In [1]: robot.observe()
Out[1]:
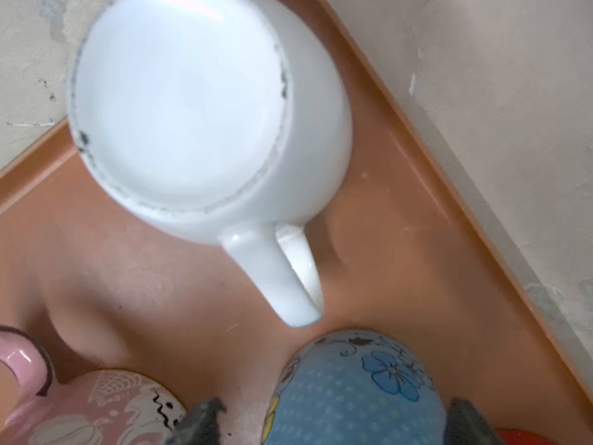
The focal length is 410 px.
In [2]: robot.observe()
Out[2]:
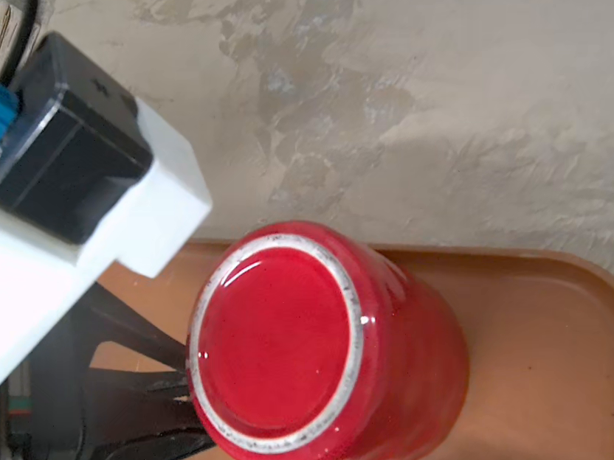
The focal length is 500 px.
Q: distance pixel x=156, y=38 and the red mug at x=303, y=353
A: 12.6 inches
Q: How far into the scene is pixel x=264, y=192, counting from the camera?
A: 11.8 inches
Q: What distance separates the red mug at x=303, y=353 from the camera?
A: 6.2 inches
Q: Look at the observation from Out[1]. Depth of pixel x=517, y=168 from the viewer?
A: 7.3 inches
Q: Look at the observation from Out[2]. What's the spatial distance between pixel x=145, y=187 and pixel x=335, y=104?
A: 7.6 inches
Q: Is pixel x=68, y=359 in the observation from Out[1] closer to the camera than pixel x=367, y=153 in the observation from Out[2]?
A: yes
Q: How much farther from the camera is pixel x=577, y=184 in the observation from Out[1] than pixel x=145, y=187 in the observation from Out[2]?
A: 2.8 inches
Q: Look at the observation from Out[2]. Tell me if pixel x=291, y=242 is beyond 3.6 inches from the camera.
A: yes
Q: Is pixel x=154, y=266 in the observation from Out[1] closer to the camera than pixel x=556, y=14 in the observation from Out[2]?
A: yes
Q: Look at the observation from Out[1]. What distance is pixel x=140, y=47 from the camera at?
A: 3.8 inches
